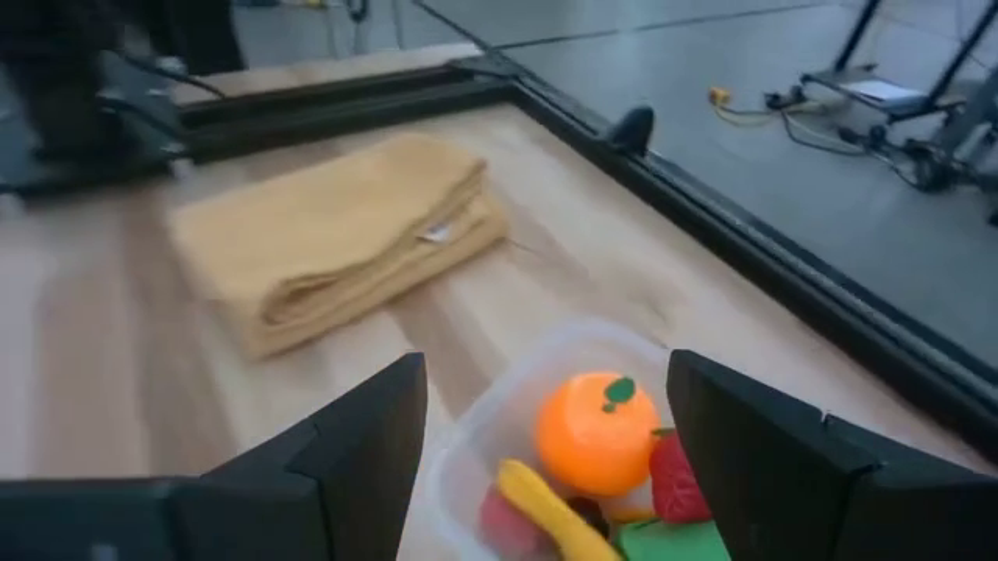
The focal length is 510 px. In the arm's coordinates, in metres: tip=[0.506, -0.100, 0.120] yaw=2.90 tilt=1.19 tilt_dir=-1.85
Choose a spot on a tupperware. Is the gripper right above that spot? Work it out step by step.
Tupperware: pixel (515, 396)
Where the gripper would land: below the image
Offset right in the image ≈ 0.005 m
Offset up in the image ≈ 0.053 m
Image right, in the arm's axes = (cos(yaw), sin(yaw)) = (cos(2.90), sin(2.90)) = (-0.971, 0.239)
Image up, in the arm's axes = (-sin(yaw), cos(yaw)) = (-0.239, -0.971)
Move = offset right * image right + offset up * image up = 0.005 * (-0.971, 0.239) + 0.053 * (-0.239, -0.971) = (-0.018, -0.050) m
Target = tip + move = (0.506, -0.100) + (-0.018, -0.050) = (0.488, -0.150) m
Distance to move = sqrt((-0.018)^2 + (-0.050)^2) = 0.053 m
Lined up (within 0.02 m)? 0.053 >= 0.02, so no
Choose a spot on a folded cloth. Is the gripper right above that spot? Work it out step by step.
Folded cloth: pixel (337, 248)
Where the gripper would land: below the image
Offset right in the image ≈ -0.095 m
Offset up in the image ≈ 0.161 m
Image right, in the arm's axes = (cos(yaw), sin(yaw)) = (cos(2.90), sin(2.90)) = (-0.971, 0.239)
Image up, in the arm's axes = (-sin(yaw), cos(yaw)) = (-0.239, -0.971)
Move = offset right * image right + offset up * image up = -0.095 * (-0.971, 0.239) + 0.161 * (-0.239, -0.971) = (0.054, -0.179) m
Target = tip + move = (0.506, -0.100) + (0.054, -0.179) = (0.560, -0.279) m
Distance to move = sqrt(0.054^2 + (-0.179)^2) = 0.187 m
Lined up (within 0.02 m)? 0.187 >= 0.02, so no
